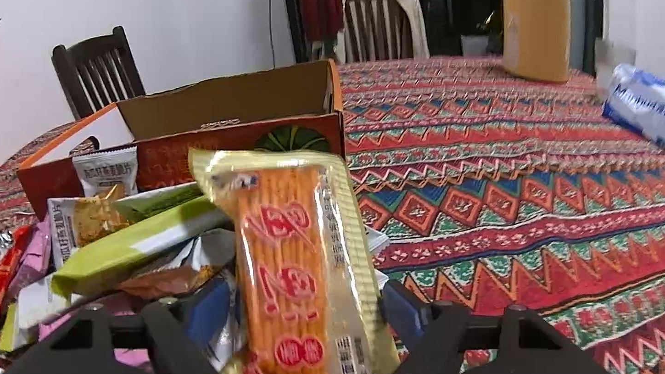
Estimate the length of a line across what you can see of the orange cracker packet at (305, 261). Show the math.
Physical span ≈ 5.3 cm
Edges: (239, 279), (367, 246)
Apparent span = √((367 − 239)² + (279 − 246)²) = 132 px
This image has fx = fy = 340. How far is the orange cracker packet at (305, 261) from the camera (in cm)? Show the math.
Depth = focal length × physical span / apparent span = 340 × 5.3 / 132 = 13.7 cm
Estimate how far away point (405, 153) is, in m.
0.317
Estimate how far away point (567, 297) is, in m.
0.151
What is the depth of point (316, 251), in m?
0.133
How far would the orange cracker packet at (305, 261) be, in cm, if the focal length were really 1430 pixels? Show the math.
Depth = focal length × physical span / apparent span = 1430 × 5.3 / 132 = 57.4 cm
